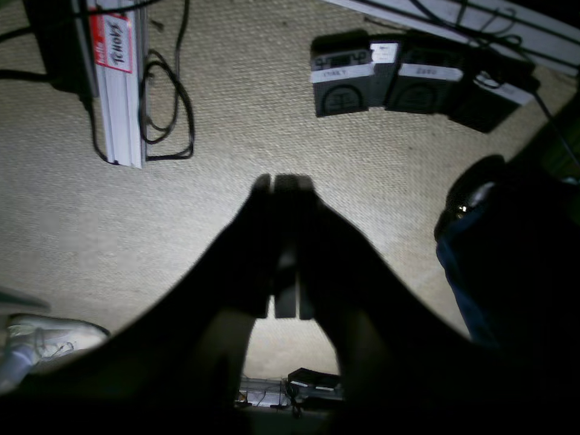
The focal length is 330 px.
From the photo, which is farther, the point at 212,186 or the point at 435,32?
the point at 212,186

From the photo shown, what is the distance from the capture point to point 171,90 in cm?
57.8

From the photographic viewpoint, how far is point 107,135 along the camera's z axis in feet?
1.921

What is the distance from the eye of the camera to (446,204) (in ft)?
2.471

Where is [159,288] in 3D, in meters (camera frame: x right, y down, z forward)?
(-0.413, 0.226, 1.054)

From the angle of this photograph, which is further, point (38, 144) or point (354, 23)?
point (38, 144)

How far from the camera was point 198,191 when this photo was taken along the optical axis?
754 mm

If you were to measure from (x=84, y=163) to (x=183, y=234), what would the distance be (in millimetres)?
275

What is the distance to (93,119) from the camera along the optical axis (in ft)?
2.070

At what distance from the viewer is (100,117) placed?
0.625 metres

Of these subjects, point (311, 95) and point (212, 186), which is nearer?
point (311, 95)

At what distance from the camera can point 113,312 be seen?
3.827 feet

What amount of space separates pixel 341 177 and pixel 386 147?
0.364ft

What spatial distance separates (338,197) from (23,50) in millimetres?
635

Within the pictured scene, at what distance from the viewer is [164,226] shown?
843 mm

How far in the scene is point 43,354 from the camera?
126.2cm

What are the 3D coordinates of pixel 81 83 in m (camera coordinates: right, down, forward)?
(-0.335, -0.215, 0.532)

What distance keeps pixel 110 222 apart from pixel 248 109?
492 mm

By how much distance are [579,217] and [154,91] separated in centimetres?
81.8

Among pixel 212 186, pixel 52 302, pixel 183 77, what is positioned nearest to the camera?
pixel 183 77

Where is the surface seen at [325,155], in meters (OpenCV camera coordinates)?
(0.072, -0.125, 0.671)

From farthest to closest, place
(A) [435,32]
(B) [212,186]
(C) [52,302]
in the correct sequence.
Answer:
(C) [52,302] > (B) [212,186] > (A) [435,32]

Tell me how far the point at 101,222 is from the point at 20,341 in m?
0.820
